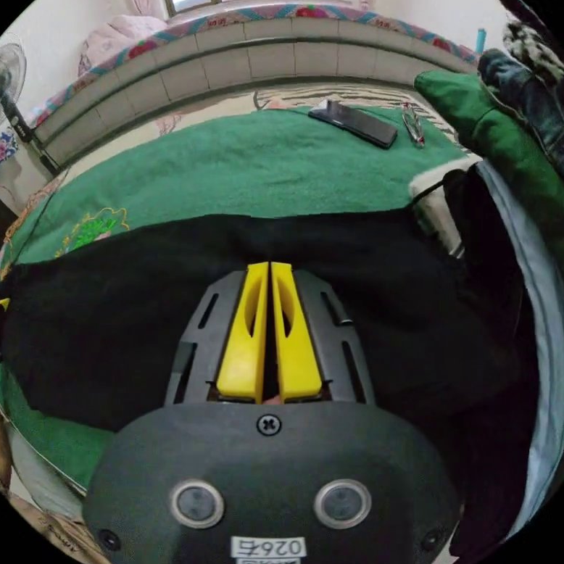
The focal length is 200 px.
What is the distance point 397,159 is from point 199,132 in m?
0.459

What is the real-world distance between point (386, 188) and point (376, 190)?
21 mm

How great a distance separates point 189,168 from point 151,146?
0.215 meters

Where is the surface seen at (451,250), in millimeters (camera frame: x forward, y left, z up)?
(220, -232, 40)

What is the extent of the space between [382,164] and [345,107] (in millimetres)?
225

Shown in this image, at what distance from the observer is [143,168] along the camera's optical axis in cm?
37.0

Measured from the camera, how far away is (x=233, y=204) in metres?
0.302

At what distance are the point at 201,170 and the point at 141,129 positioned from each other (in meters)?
0.540

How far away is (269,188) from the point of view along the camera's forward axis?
0.310 m

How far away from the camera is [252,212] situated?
0.962 feet

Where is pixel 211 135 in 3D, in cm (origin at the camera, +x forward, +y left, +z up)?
(38.0, 16.3, 33.7)

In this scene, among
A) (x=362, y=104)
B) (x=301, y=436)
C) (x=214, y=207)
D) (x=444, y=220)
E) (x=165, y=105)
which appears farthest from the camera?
(x=165, y=105)

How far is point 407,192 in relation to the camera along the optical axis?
288mm

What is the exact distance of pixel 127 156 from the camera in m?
0.401

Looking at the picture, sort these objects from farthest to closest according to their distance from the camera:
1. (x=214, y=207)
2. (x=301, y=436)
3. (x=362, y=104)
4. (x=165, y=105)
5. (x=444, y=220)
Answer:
(x=165, y=105), (x=362, y=104), (x=214, y=207), (x=444, y=220), (x=301, y=436)

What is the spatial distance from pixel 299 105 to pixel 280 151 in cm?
27.2

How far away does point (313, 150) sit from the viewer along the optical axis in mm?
344

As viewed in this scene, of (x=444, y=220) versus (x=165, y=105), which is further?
(x=165, y=105)

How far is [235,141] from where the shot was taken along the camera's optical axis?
14.35 inches

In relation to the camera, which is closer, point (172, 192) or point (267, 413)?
point (267, 413)

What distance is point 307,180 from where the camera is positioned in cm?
31.0

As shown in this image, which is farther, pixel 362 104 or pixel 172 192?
pixel 362 104

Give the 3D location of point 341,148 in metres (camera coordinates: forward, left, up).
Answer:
(0.341, -0.121, 0.263)
